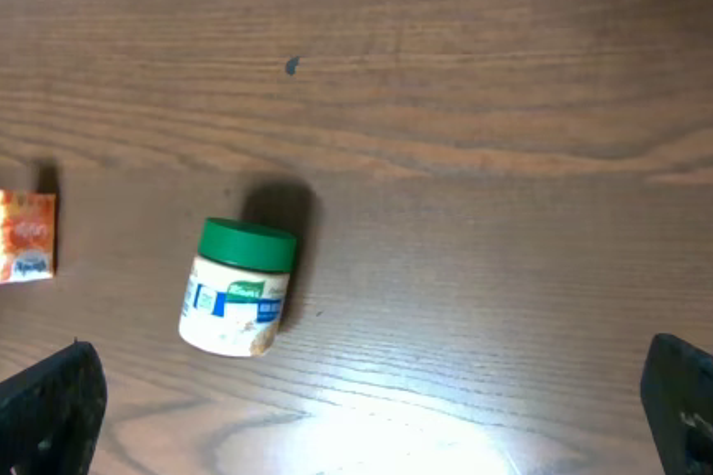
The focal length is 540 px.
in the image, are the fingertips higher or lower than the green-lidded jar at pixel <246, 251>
lower
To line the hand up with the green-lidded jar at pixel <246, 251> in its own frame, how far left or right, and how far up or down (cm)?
7.8 cm to the left / 11.0 cm down
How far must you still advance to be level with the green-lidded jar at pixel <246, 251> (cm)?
23.0 cm
